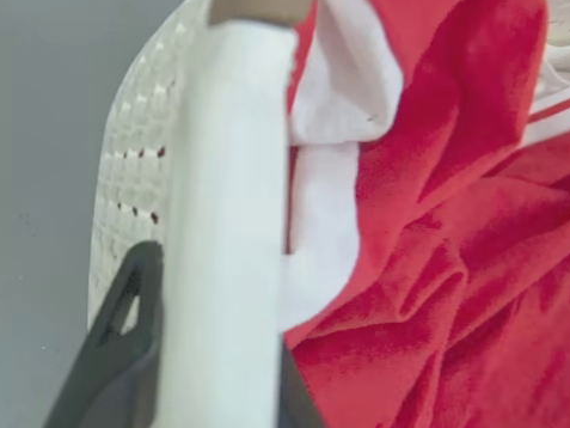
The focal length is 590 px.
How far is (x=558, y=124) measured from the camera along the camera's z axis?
0.756ft

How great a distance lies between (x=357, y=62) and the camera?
11.3 cm

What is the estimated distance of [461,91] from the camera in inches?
6.12

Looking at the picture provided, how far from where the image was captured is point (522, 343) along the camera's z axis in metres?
0.211

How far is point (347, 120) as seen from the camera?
120 millimetres

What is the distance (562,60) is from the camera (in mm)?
234

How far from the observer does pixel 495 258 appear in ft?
0.688

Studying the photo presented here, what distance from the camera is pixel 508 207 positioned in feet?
0.715

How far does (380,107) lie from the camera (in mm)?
120
